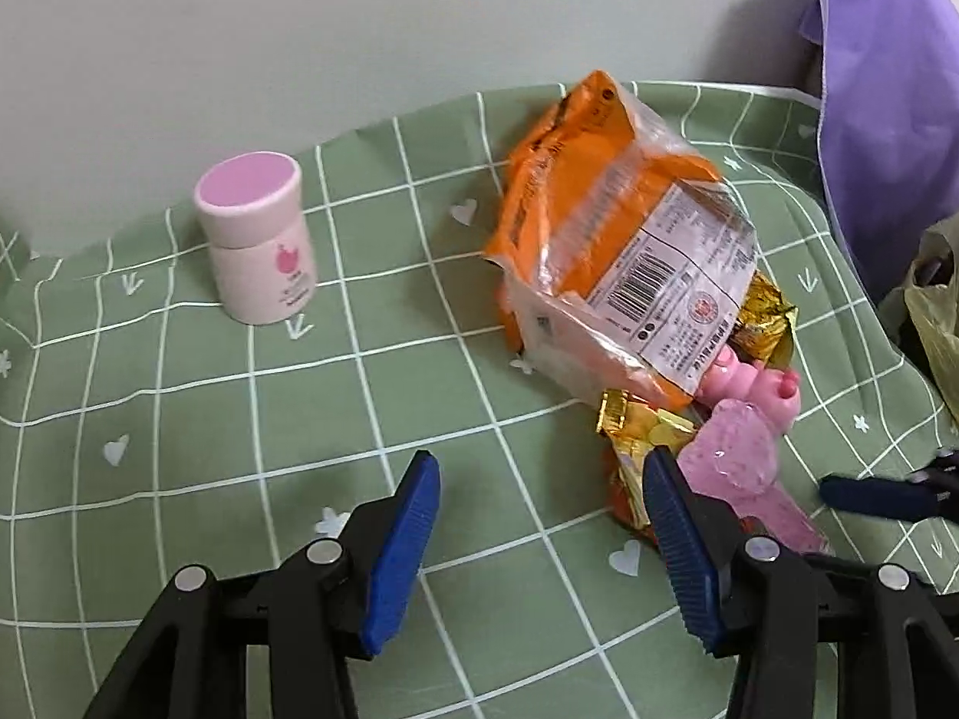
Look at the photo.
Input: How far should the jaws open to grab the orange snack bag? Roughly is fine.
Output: About 0.12m.
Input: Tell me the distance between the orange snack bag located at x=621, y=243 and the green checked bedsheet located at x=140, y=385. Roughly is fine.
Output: About 0.23m.
